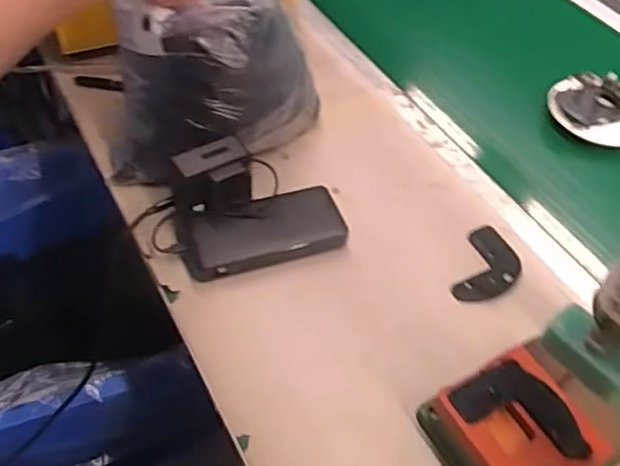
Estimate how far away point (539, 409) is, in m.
0.481
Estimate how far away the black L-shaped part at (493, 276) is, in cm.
62.4
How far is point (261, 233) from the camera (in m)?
0.613
